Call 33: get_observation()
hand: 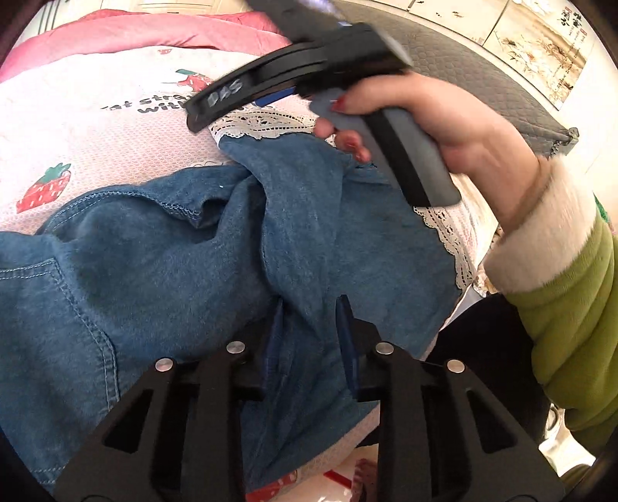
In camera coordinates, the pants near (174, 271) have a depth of 3.6 inches.
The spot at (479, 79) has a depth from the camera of 29.8 inches.
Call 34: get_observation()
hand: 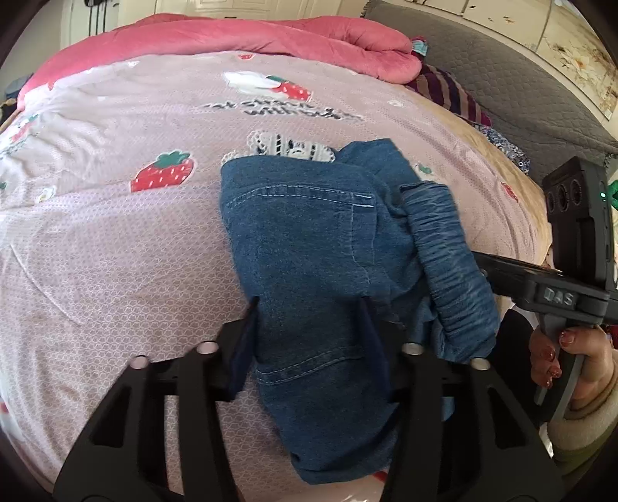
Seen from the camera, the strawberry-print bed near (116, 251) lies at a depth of 4.8 inches.
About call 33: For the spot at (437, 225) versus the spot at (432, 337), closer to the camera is the spot at (432, 337).
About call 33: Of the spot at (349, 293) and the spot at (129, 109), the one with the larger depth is the spot at (129, 109).
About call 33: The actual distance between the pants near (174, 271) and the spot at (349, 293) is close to 3.8 inches.
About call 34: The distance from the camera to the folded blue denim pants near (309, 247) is 4.5 inches.
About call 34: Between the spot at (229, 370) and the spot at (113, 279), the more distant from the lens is the spot at (113, 279).
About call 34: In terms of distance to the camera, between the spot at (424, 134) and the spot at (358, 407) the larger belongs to the spot at (424, 134).
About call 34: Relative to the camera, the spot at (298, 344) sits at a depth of 3.9 inches.
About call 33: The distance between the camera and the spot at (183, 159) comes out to 6.7 inches.
